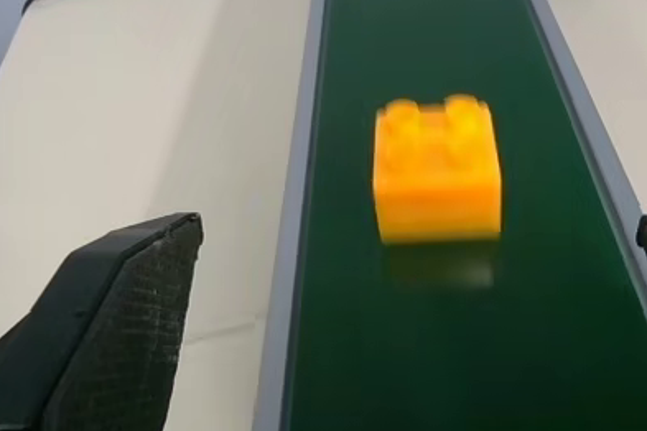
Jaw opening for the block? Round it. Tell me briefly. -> 0.03m
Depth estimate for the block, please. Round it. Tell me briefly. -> Around 0.15m.
